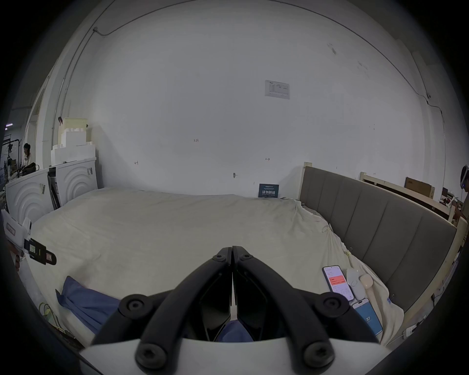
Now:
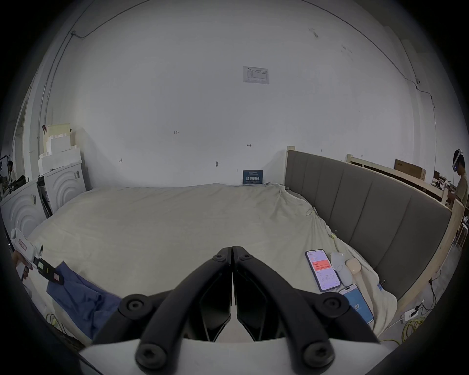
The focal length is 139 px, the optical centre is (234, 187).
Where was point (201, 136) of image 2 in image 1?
[221, 147]
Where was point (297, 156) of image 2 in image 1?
[314, 172]
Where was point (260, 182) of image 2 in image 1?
[275, 196]
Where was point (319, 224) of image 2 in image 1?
[334, 241]
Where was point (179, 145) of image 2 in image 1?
[198, 153]
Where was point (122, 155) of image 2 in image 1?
[138, 157]
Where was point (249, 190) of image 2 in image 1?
[266, 203]
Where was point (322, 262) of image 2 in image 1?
[337, 278]
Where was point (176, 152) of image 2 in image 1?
[194, 160]
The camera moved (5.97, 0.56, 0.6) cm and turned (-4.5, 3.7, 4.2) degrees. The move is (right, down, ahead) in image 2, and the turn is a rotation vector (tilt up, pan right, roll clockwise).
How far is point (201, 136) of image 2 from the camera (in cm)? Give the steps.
Match in image 1: (221, 147)
Lens distortion: small
Without the rotation = (221, 147) rotated by (4.5, -3.7, -4.2) degrees = (208, 136)
Shift in x = 208 - 201 = 7 px, too small to triangulate
Depth by eye ≈ 107.4 cm
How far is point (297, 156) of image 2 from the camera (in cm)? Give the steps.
Match in image 1: (314, 172)
Lens distortion: too large to triangulate
Depth by eye ≈ 89.2 cm
